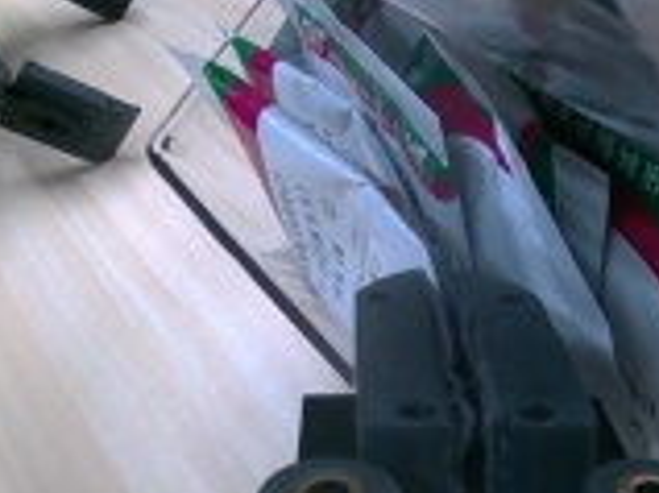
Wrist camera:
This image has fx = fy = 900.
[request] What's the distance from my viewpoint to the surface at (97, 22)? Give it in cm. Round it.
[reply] 38cm
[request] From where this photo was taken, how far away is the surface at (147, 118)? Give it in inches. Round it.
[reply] 13in
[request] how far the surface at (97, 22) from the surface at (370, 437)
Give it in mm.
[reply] 337mm
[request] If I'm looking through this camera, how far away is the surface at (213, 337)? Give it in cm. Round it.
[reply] 24cm
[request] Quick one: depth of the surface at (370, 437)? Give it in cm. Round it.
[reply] 8cm
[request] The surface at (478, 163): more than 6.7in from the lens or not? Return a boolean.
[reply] False
